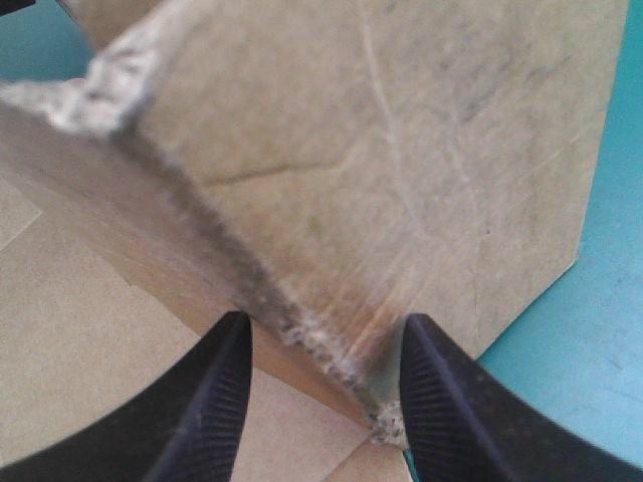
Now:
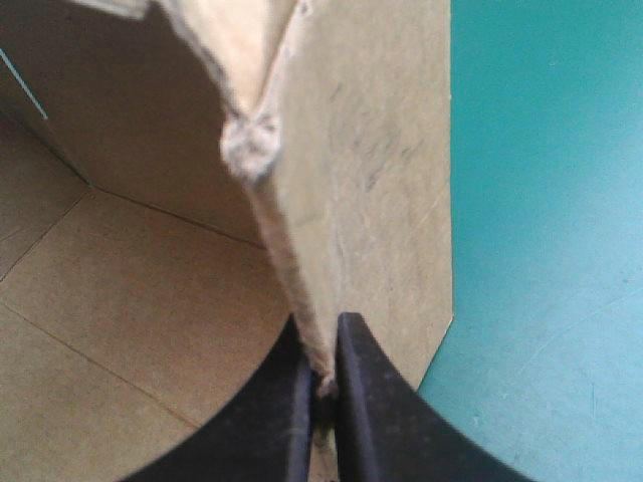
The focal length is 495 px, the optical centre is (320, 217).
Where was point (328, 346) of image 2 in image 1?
moved
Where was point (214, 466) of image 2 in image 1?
on the gripper
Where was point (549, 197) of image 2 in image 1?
out of view
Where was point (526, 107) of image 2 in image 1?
out of view
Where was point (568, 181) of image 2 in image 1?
out of view
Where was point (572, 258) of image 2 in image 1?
out of view
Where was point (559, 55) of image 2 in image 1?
out of view
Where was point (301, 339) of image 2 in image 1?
on the gripper
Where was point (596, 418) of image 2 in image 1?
out of view
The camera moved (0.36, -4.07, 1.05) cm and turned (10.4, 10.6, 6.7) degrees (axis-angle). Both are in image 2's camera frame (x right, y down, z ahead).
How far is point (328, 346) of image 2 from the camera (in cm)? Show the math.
Same point in image 1: it moved, so can't triangulate
Estimated depth ≈ 9.6 cm
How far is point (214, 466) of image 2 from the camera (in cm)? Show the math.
Same point in image 1: it moves with the camera, so can't triangulate
Estimated depth ≈ 6.1 cm
